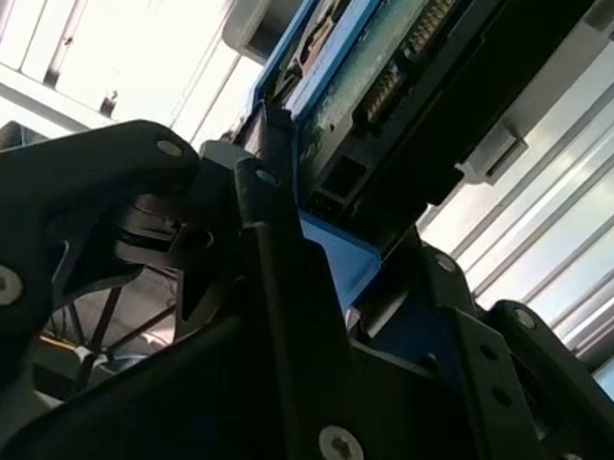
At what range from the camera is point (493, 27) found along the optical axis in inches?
4.17

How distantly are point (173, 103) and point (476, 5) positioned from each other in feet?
1.00

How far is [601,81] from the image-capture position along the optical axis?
38.0 cm

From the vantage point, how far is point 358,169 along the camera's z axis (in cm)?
12.4

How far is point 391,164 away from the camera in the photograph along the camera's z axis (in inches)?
4.80

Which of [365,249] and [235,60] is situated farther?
[235,60]

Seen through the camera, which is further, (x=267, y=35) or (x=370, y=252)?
(x=267, y=35)

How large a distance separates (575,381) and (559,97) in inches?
12.24

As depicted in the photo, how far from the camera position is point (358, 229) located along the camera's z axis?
130 mm

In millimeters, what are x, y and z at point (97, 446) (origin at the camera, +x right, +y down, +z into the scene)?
(-22, 22, 60)

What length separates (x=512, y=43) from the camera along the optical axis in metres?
0.11

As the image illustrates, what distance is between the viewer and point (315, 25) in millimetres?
191

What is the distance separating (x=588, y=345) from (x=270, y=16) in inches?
15.49

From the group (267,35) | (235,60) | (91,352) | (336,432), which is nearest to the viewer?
(336,432)

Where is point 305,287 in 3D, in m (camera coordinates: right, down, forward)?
(0.000, 0.009, 0.088)

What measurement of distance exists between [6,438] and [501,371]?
0.238 ft

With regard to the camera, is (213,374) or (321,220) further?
(321,220)

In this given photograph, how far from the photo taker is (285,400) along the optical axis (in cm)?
6.8

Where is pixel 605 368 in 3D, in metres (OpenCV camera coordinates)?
(0.245, 0.114, 0.490)

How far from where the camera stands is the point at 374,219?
12.8 cm

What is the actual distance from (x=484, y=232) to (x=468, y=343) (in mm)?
366

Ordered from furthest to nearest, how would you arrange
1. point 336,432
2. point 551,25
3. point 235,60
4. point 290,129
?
point 235,60, point 290,129, point 551,25, point 336,432

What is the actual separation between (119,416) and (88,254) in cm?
4.3
